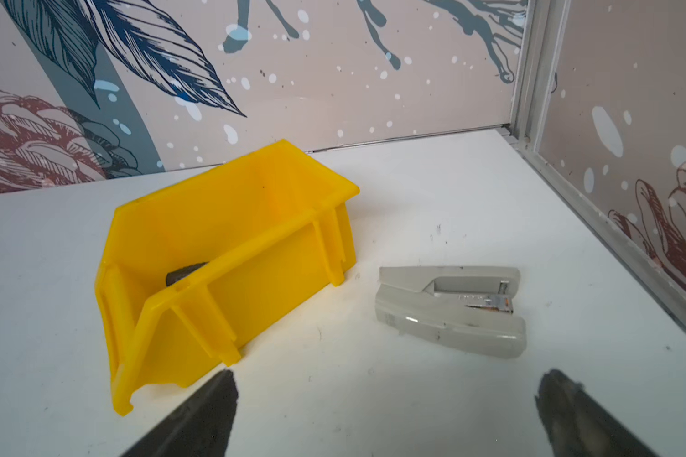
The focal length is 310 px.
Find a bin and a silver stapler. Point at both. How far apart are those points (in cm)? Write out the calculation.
Bin: pixel (255, 216), depth ≈ 30.1 cm
Silver stapler: pixel (450, 306), depth ≈ 20.4 cm
Offset in the image plane ≈ 18.0 cm
Depth offset = 30.1 - 20.4 = 9.7 cm
Total distance = sqrt(offset in the image plane^2 + depth offset^2) = sqrt(18.0^2 + 9.7^2) = 20.4 cm
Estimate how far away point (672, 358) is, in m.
0.196
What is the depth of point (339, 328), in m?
0.229
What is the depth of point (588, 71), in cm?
36.5
